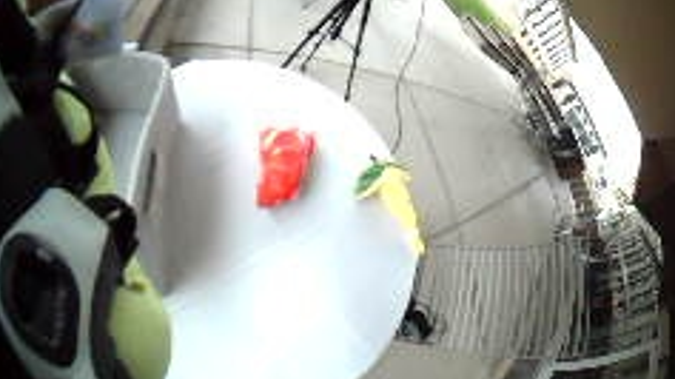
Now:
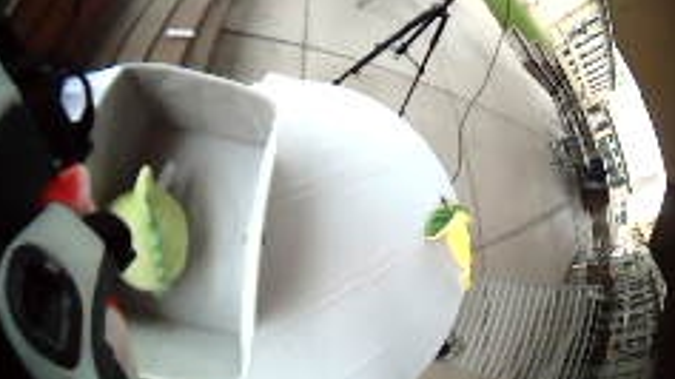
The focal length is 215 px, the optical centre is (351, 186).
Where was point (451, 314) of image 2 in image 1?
[406, 283]
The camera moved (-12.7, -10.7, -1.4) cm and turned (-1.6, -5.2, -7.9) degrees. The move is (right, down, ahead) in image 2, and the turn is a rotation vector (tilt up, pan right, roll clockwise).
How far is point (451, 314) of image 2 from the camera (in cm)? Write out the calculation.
Same point in image 1: (406, 283)
Lens distortion: too large to triangulate
Depth ≈ 50.5 cm
